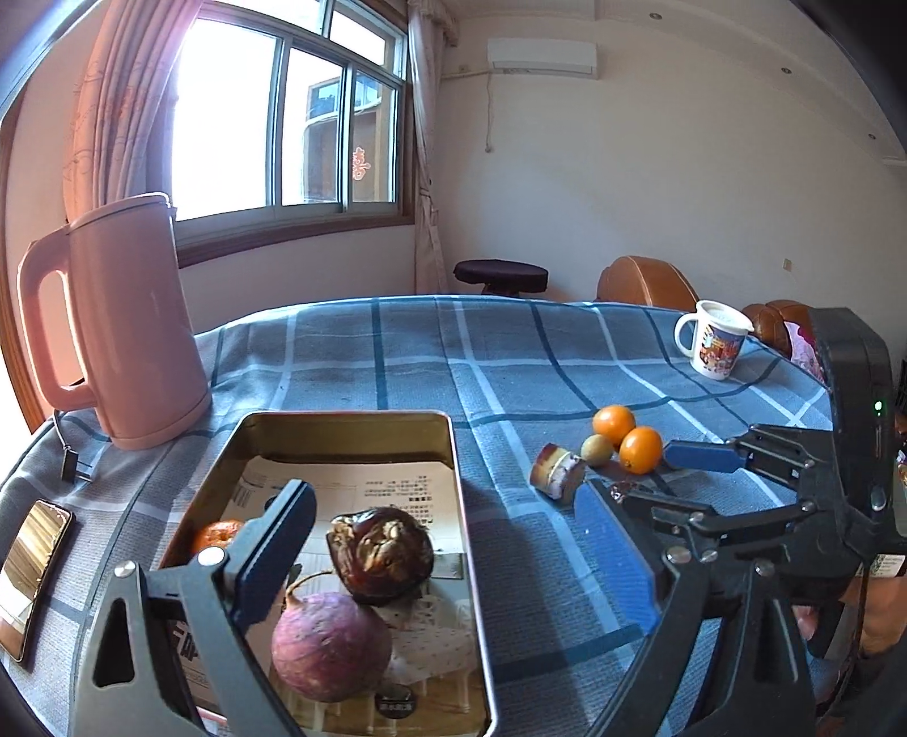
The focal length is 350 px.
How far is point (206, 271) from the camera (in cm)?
90.5
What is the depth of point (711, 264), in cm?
186.0
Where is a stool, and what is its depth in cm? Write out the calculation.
Position in the image: (502, 277)
Endpoints: (453, 272), (547, 282)
Apparent size = sqrt((547 - 453)^2 + (282 - 272)^2) = 95 px
Actual size ≈ 58.1 cm
Depth = focal length * actual size / apparent size = 350 * 58.1 / 95 = 214.1 cm
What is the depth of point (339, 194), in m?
1.584
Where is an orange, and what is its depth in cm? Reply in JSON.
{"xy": [640, 449], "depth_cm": 23.2}
